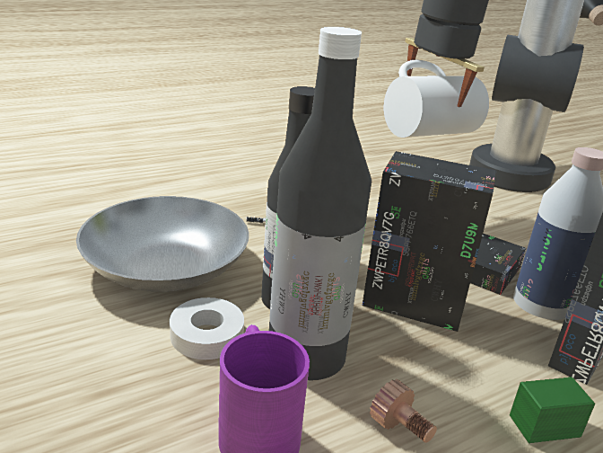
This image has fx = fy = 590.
**what is distance of the box near (602,285) to the camera
Report lengths in cm. No need to be exact.**
About 53 cm.

**camera to the spot at (48,226) distance pls
Report lengths in cm. No need to be exact.**
About 74 cm.

**Figure out whether the spot at (109,151) or the spot at (545,243) is nearer the camera.**
The spot at (545,243).

**I'd like the distance from the camera to the spot at (598,217). Report lengths in cm. No need to be exact.**
About 60 cm.

**Has the spot at (450,291) got more than 30 cm of space between it and the camera?**
Yep.

**How far off is the spot at (564,245) from whoever took this picture? Report lengths in cm. No need to be exact.**
About 61 cm.

